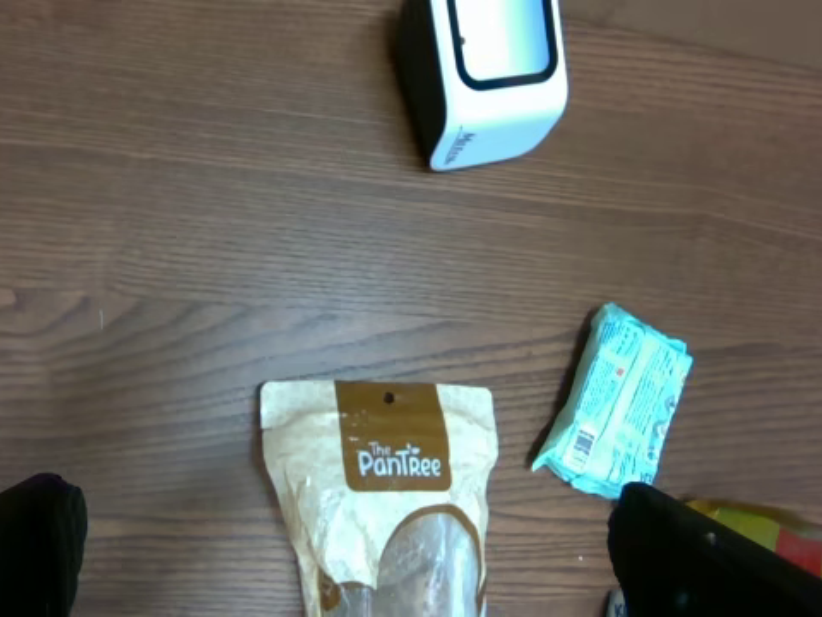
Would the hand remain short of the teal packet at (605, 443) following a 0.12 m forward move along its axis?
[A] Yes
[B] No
A
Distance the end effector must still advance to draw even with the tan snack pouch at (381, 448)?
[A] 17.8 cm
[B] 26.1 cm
A
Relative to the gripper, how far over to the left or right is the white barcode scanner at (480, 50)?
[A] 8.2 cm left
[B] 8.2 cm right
B
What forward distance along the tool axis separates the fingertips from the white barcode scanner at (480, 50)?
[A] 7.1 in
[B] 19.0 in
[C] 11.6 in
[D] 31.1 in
C
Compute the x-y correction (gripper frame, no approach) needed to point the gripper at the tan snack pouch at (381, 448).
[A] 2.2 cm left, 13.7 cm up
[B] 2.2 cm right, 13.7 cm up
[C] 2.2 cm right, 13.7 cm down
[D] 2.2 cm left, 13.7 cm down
C
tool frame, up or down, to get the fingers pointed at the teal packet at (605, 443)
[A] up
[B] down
B
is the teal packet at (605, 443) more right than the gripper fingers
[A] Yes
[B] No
A
